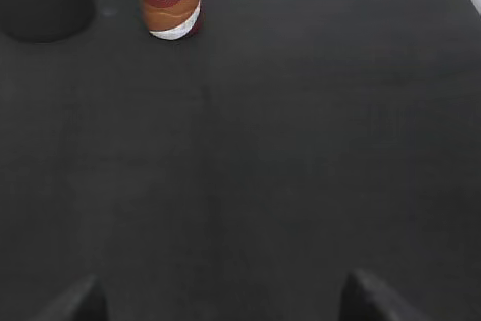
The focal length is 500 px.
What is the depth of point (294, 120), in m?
0.33
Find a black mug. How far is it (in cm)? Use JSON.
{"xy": [42, 7], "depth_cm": 34.4}
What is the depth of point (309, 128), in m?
0.32
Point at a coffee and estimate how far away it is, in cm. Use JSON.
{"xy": [171, 7], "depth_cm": 34.5}
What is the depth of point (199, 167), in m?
0.30
